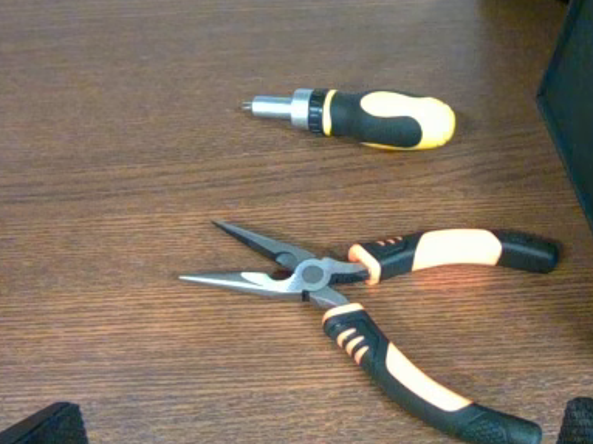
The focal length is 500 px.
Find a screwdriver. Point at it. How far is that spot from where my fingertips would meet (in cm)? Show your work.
Where the fingertips would meet: at (322, 428), depth ≈ 9.5 cm
Screwdriver: at (392, 119), depth ≈ 25.1 cm
Forward = object depth − fingertip depth = 25.1 − 9.5 = 15.6 cm
Right of the fingertips ≈ 3.4 cm
Down from the fingertips ≈ -9.9 cm
Straight-line distance = √(forward² + right² + down²) = √(15.6² + 3.4² + (-9.9)²) = 18.8 cm
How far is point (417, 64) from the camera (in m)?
0.316
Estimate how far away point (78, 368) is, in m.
0.212
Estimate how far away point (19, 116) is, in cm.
30.1
